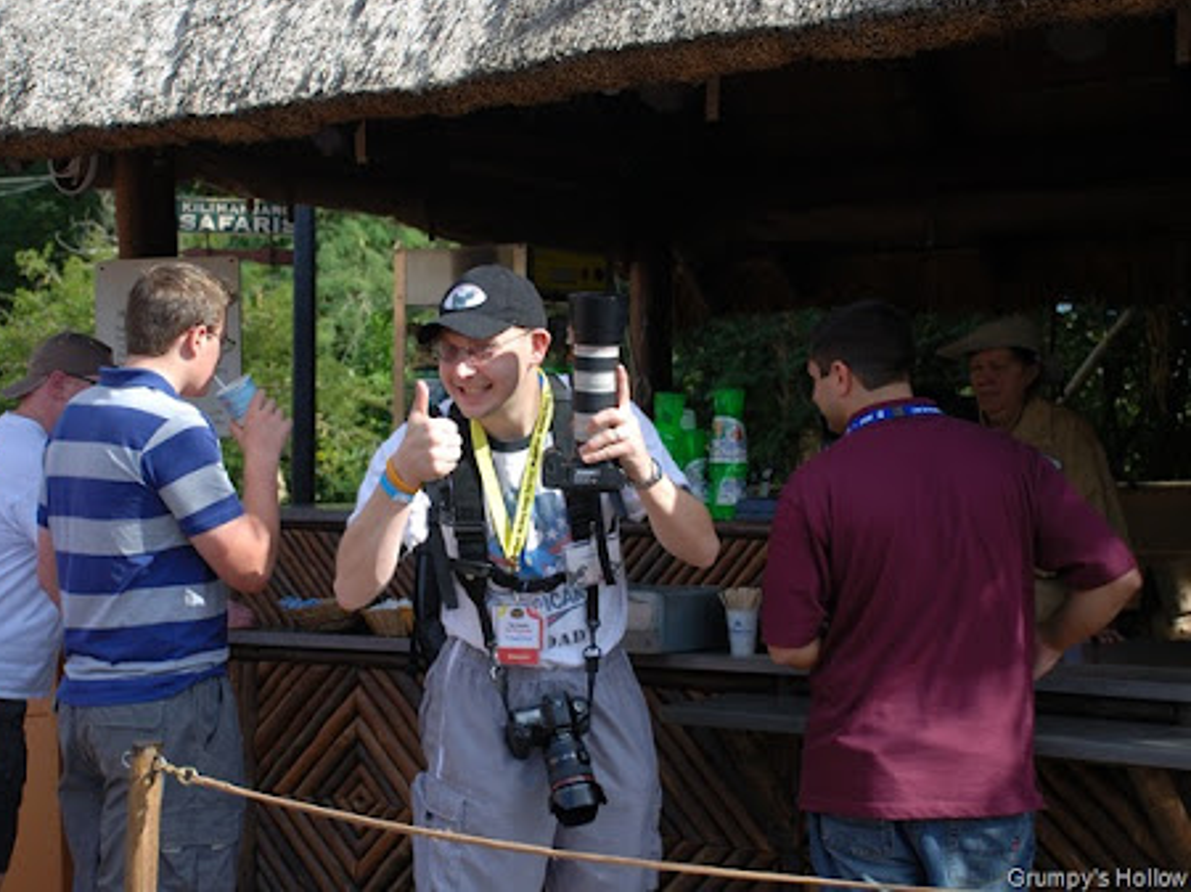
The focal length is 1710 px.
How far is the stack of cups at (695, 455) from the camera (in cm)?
566.4
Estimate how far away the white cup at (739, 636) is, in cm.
479.3
